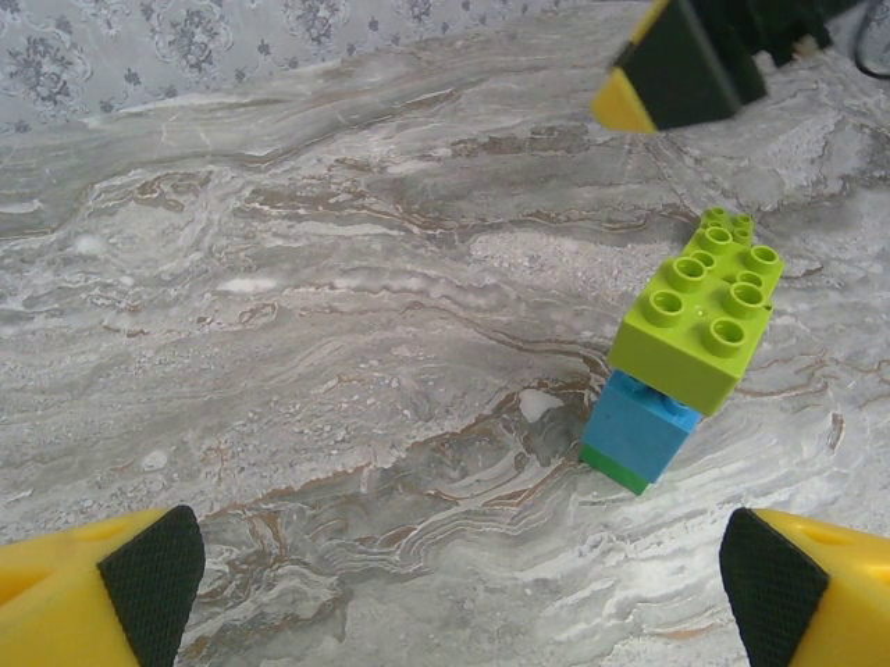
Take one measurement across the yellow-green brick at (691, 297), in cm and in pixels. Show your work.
True size ≈ 3.1 cm
Endpoints: (653, 277), (760, 334)
Size in the image = sqrt((760 - 653)^2 + (334 - 277)^2) = 121 px
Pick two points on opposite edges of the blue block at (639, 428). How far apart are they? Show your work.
True size ≈ 3.1 cm
Endpoints: (596, 405), (678, 449)
Size in the image = sqrt((678 - 596)^2 + (449 - 405)^2) = 93 px
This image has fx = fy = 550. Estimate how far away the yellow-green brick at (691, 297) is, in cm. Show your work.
Depth = focal length * true size / size in the image = 550 * 3.1 / 121 = 14.1 cm
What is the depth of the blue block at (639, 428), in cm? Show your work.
Depth = focal length * true size / size in the image = 550 * 3.1 / 93 = 18.3 cm
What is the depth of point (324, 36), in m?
0.52
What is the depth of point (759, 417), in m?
0.27
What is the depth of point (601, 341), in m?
0.30
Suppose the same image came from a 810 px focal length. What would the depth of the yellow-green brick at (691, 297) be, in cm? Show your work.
Depth = focal length * true size / size in the image = 810 * 3.1 / 121 = 20.8 cm
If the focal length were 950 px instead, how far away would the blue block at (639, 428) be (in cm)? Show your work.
Depth = focal length * true size / size in the image = 950 * 3.1 / 93 = 31.7 cm
